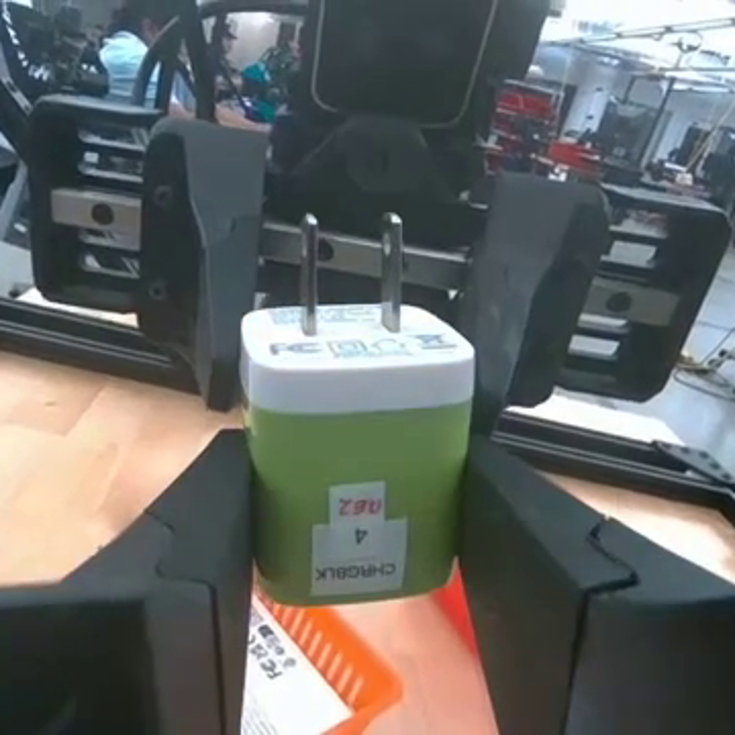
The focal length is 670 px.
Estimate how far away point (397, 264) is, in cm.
10.9
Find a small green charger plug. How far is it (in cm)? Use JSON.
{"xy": [356, 480], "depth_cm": 8.9}
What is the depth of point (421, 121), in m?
0.18
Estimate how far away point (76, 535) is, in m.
0.39
